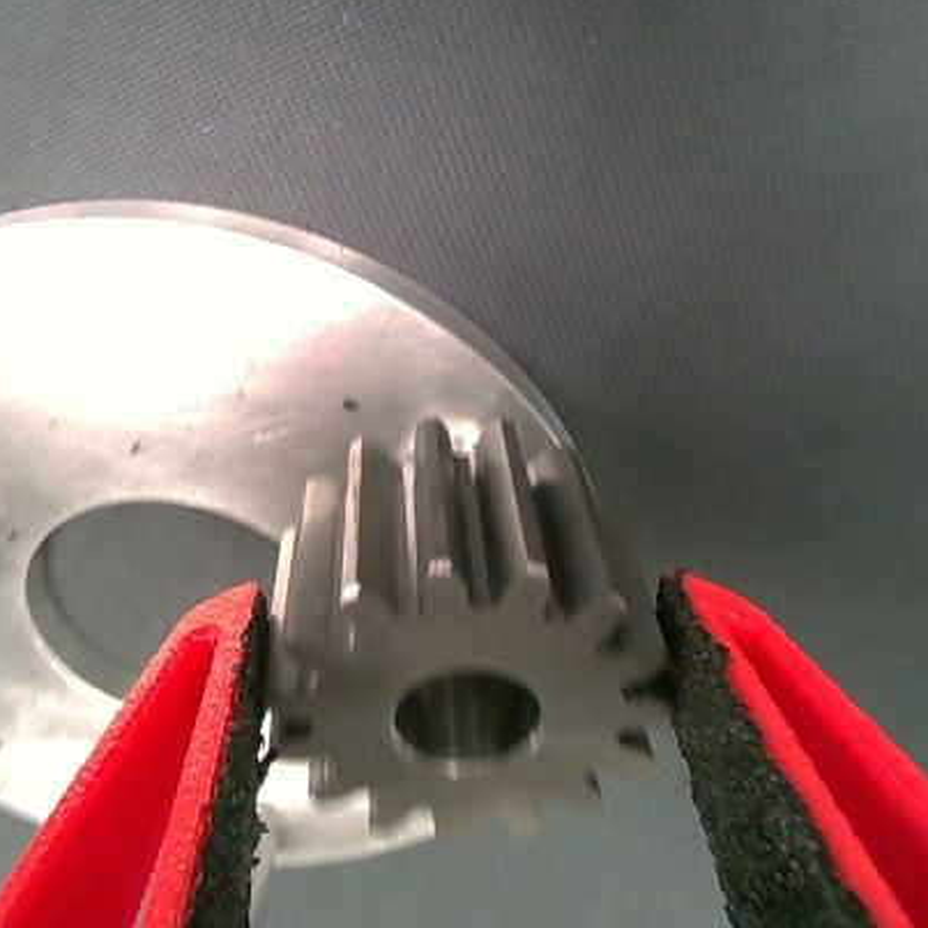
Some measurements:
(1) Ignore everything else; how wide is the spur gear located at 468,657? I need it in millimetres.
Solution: 36 mm
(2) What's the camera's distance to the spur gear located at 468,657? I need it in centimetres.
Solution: 8.3 cm
